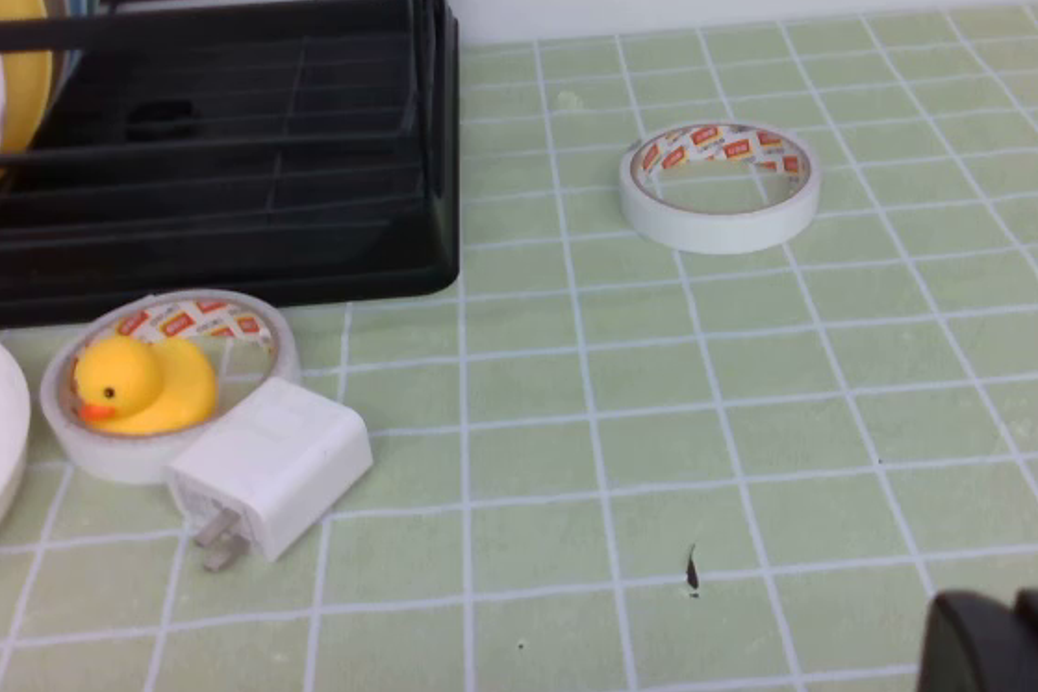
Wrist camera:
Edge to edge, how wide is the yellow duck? About 3.3 centimetres.
